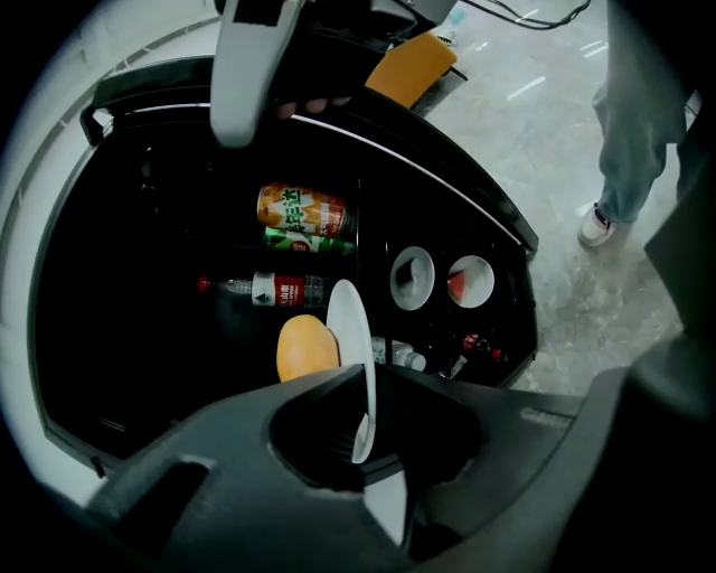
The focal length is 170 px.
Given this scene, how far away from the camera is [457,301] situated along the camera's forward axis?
45.8cm

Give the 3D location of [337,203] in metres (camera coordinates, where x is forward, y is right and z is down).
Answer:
(0.218, -0.030, -0.113)

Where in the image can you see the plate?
(350, 336)

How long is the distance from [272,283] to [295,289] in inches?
1.64

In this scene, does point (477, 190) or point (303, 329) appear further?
point (477, 190)

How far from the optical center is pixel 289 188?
19.0 cm

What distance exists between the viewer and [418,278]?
361 millimetres

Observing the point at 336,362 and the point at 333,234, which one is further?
the point at 333,234

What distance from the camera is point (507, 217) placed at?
0.954 feet

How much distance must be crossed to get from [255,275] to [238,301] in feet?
0.221

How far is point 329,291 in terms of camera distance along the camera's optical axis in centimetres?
32.7

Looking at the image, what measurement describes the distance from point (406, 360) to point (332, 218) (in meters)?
0.288

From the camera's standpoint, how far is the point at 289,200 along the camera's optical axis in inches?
7.50

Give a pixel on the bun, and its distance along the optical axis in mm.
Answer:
(305, 347), 134 mm

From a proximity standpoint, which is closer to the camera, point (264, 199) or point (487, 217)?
point (264, 199)

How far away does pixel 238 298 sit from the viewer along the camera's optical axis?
26.6cm

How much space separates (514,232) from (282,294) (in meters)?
0.553

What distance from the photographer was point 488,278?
1.275ft

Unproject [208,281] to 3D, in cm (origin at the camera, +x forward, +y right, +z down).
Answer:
(24.2, -26.8, -0.7)
